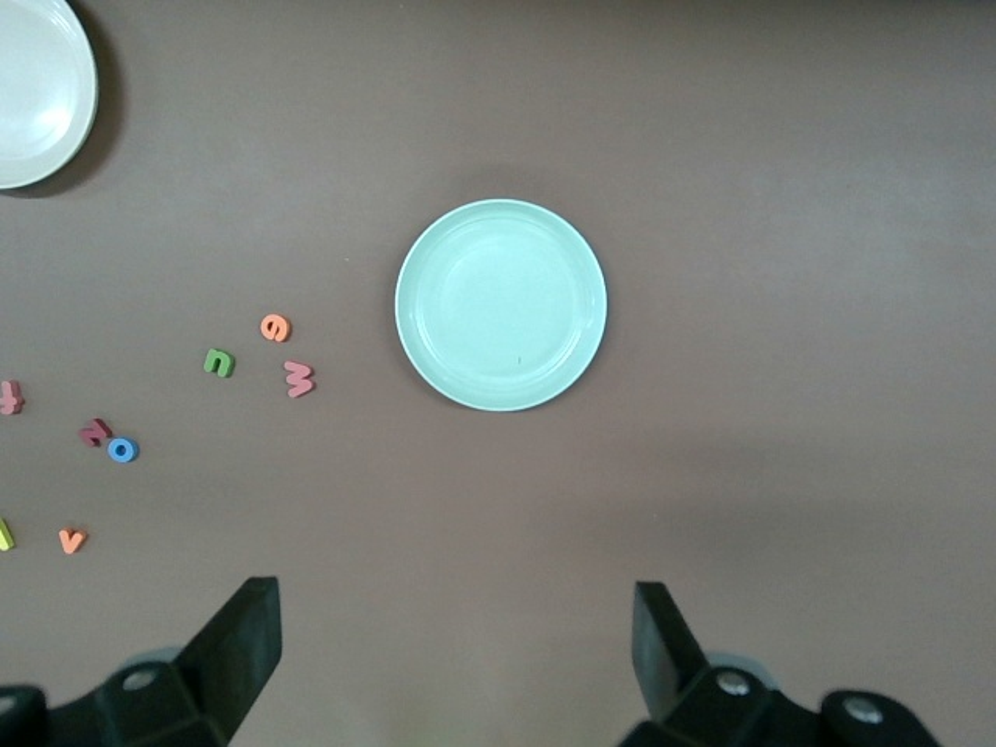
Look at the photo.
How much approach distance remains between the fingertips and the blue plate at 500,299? The blue plate at 500,299: 43.5 cm.
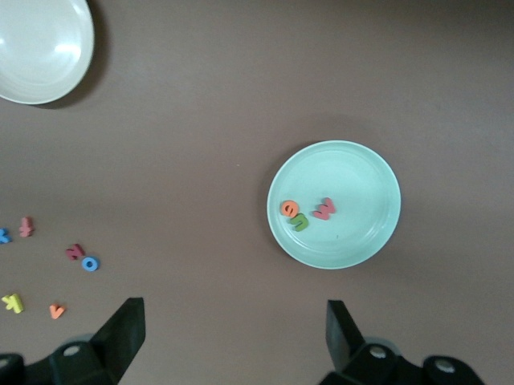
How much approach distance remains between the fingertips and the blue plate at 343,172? The blue plate at 343,172: 31.6 cm.
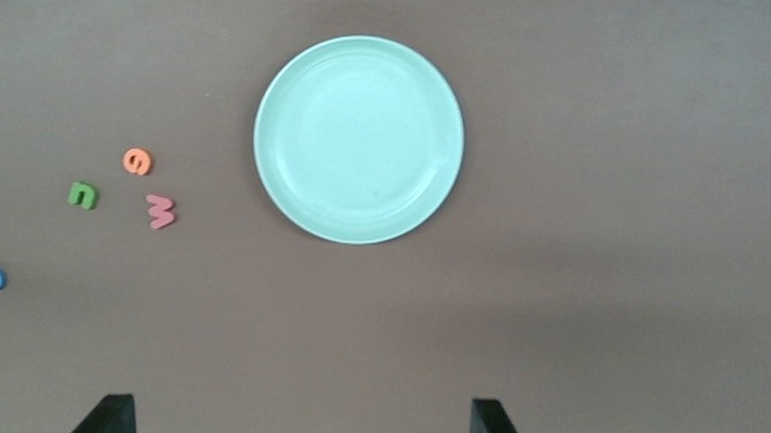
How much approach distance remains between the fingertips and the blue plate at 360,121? The blue plate at 360,121: 41.2 cm.
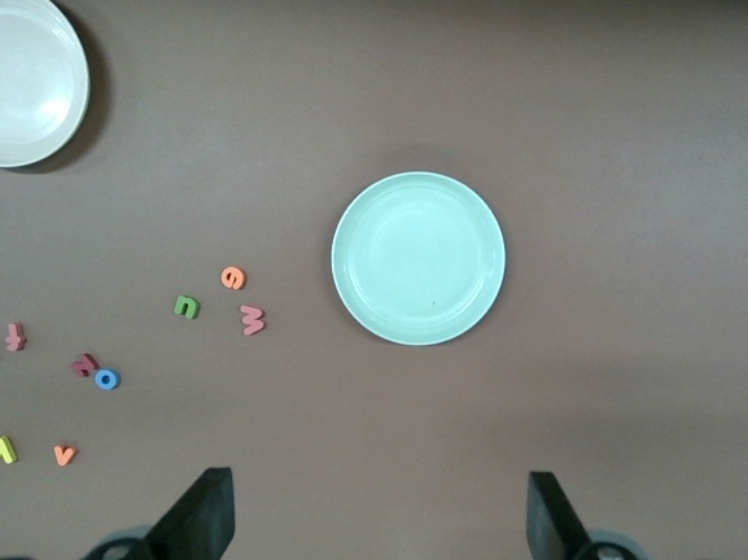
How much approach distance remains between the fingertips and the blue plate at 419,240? The blue plate at 419,240: 44.1 cm.
